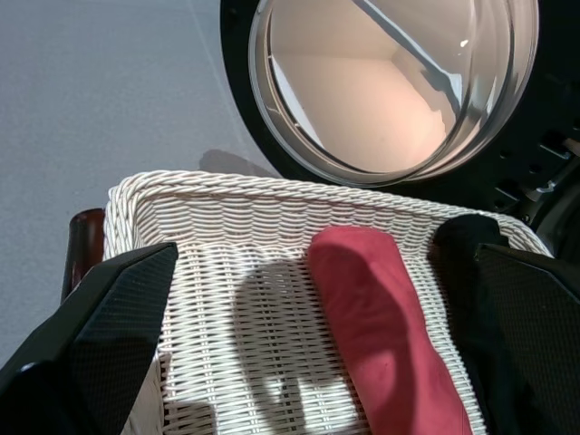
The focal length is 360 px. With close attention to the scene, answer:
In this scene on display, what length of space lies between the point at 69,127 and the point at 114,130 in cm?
8.7

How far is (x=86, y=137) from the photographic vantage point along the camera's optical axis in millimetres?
734

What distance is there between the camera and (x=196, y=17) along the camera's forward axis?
1086 mm

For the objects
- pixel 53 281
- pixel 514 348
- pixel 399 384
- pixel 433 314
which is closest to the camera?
pixel 514 348

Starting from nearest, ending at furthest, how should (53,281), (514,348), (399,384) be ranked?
(514,348) < (399,384) < (53,281)

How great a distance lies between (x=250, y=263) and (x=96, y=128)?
0.643m

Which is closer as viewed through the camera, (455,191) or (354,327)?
(354,327)

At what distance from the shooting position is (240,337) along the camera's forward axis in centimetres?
25.2

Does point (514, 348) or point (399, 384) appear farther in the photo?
point (399, 384)

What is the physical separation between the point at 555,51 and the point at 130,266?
0.363 metres

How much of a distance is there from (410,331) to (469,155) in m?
0.214

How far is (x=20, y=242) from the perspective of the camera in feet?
1.896

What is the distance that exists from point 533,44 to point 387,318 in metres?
0.259

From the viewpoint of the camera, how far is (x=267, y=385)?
24.2cm

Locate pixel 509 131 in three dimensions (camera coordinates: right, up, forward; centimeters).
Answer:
(21.7, 8.7, 34.5)

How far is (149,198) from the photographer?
0.771ft

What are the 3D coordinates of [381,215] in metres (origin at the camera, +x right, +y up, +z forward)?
(0.087, 0.005, 0.329)

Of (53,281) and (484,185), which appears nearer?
(484,185)

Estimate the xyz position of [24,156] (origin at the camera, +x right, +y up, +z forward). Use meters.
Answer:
(-0.501, 0.123, 0.671)

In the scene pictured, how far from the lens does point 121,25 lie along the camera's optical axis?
0.972 m

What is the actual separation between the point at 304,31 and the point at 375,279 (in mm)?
262

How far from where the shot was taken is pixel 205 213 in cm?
26.5

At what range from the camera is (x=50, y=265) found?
56.9cm
